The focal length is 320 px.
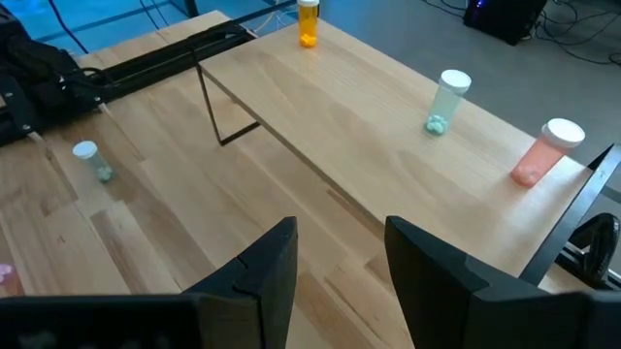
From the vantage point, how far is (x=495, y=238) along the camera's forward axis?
25.2 centimetres

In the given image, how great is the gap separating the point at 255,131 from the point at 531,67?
2.40 meters

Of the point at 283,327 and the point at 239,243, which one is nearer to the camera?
the point at 283,327

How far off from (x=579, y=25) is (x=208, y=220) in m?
3.33

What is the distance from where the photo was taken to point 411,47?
232.3 cm

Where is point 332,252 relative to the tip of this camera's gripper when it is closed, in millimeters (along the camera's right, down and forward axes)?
(9, 81, 292)

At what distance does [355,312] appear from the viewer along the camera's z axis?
0.35m

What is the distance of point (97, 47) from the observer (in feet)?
7.32

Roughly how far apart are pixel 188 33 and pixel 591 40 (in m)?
2.99

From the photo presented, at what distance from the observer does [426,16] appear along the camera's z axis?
2.62 metres

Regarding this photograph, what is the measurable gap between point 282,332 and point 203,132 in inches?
19.49

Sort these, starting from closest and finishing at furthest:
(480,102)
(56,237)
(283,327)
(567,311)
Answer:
(567,311), (283,327), (56,237), (480,102)

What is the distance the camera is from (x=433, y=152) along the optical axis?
12.15 inches

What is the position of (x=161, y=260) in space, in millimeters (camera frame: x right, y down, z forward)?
(-193, 107, 387)

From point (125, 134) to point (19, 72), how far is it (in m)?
0.16

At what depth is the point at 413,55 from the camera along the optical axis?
88.51 inches

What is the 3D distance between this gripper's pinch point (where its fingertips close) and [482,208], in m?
0.21

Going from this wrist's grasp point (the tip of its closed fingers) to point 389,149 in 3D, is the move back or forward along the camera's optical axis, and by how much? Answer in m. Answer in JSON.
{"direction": "forward", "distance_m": 0.200}

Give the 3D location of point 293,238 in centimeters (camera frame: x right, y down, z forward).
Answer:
(-0.7, 1.8, 8.9)

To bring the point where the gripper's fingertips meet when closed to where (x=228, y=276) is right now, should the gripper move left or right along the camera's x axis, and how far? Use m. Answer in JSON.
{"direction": "left", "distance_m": 0.029}

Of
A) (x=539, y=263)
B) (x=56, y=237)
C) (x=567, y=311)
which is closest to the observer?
(x=567, y=311)

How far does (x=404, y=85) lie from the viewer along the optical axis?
374 mm

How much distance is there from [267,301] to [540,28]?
3.23 m

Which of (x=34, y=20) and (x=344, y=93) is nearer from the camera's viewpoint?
(x=344, y=93)

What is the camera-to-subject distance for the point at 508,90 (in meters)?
2.02

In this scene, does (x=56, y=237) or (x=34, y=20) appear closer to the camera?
(x=56, y=237)

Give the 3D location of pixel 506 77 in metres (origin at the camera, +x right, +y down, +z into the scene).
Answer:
(1.281, -0.657, 2.107)
